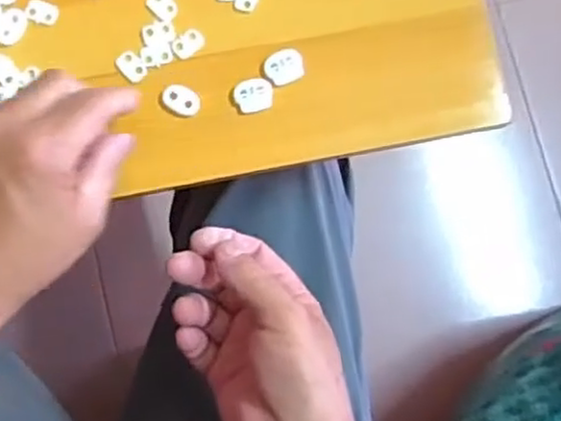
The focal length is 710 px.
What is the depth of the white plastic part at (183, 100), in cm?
42.3
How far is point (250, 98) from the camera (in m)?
0.420
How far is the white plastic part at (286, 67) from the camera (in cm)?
42.5
